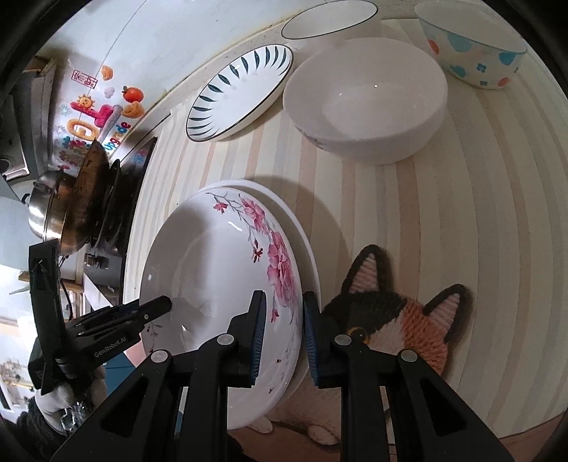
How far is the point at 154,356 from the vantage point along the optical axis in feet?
0.21

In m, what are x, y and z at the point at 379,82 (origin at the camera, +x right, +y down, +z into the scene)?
(0.093, -0.152, 0.154)

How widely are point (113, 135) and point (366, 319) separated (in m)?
0.79

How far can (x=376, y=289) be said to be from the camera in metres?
0.14

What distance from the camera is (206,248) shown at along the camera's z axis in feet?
0.65

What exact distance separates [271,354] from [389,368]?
0.280 ft

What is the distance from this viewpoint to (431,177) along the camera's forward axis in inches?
5.00

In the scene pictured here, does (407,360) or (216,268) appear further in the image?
(216,268)

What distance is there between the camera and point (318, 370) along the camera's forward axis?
6.7 centimetres

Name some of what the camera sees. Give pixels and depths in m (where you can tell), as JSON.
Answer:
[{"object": "large white bowl", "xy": [365, 99], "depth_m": 0.163}, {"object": "knitted cat mat", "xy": [397, 320], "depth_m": 0.124}, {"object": "dotted bowl", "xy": [472, 49]}]

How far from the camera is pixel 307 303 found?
0.360 ft

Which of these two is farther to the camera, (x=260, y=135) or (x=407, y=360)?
(x=260, y=135)

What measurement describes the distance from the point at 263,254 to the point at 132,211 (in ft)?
1.29

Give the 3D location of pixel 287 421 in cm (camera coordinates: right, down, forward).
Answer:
(0.5, 15.6, 14.3)

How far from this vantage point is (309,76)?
5.48 inches

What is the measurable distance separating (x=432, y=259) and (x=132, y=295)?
43.4 centimetres

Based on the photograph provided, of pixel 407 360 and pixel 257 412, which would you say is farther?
pixel 257 412

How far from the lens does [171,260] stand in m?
0.21
